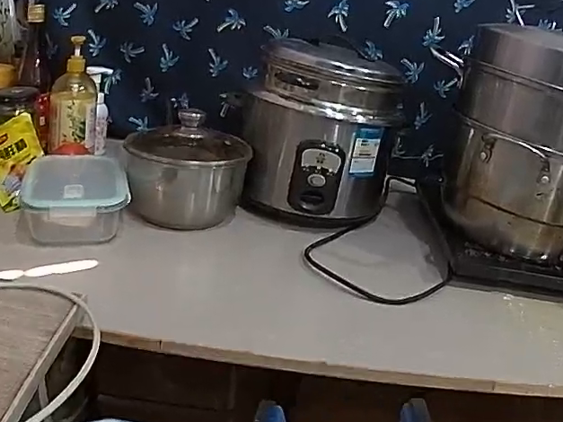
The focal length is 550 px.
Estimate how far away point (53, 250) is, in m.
0.64
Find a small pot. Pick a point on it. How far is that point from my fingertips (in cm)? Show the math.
Where the fingertips would meet: pixel (340, 413), depth ≈ 13.1 cm
Small pot: pixel (187, 172), depth ≈ 72.2 cm
Ahead = object depth - fingertip depth = 72.2 - 13.1 = 59.1 cm
Right of the fingertips ≈ -20.9 cm
Down from the fingertips ≈ -16.6 cm
Distance = √(ahead² + right² + down²) = √(59.1² + (-20.9)² + (-16.6)²) = 64.8 cm
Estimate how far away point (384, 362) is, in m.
0.58
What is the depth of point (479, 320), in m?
0.70
